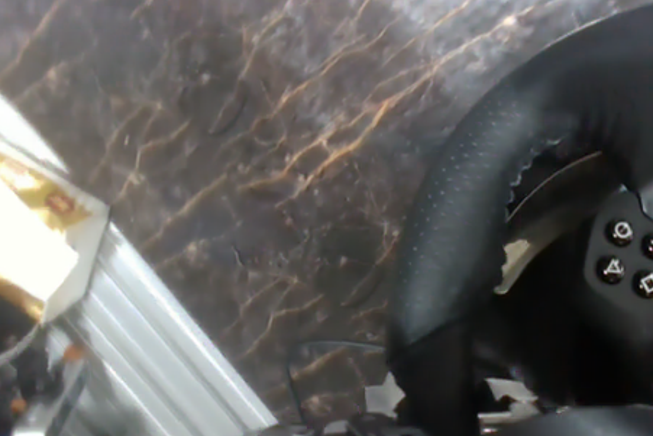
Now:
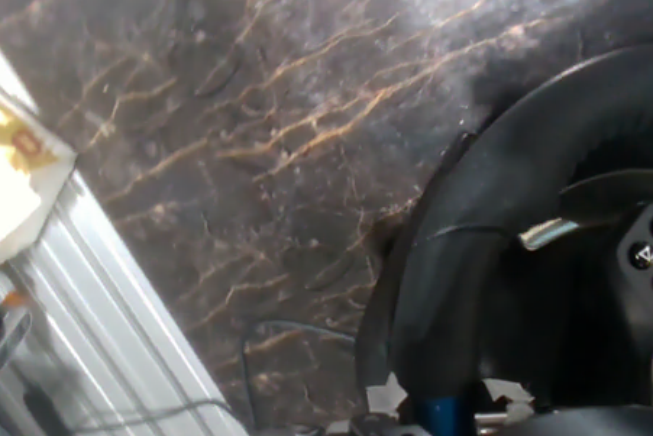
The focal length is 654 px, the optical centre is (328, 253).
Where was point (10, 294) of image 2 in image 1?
[69, 348]
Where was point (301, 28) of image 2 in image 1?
[299, 54]
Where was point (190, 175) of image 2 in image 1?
[216, 212]
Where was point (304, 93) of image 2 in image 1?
[311, 116]
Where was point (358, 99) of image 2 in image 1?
[363, 113]
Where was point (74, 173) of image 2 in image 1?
[110, 225]
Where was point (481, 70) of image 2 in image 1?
[480, 65]
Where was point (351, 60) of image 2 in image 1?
[351, 76]
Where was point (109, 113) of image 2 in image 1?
[133, 164]
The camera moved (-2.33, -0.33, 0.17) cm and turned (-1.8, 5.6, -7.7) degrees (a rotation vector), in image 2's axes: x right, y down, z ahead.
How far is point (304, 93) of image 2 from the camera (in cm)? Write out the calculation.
Match in image 1: (311, 116)
Lens distortion: small
With the camera's turn undone = (311, 116) rotated by (1.8, -5.6, 7.7) degrees = (267, 88)
Parallax in x = 267 - 304 = -37 px
Pixels from centre = 267 - 328 = -61 px
Depth = (focal length × move right - pixels from centre × move ahead) / parallax = (654 × (-2.33) - (-61) × 0.17) / (-37) = (-1523.82 - (-10.37)) / (-37) = -1513.45 / (-37) = 40.9 cm
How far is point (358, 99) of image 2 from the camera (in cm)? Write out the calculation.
Match in image 1: (363, 113)
Lens distortion: small
With the camera's turn undone = (363, 113) rotated by (1.8, -5.6, 7.7) degrees = (319, 93)
Parallax in x = 319 - 358 = -39 px
Pixels from centre = 319 - 328 = -9 px
Depth = (focal length × move right - pixels from centre × move ahead) / parallax = (654 × (-2.33) - (-9) × 0.17) / (-39) = (-1523.82 - (-1.53)) / (-39) = -1522.29 / (-39) = 39.0 cm
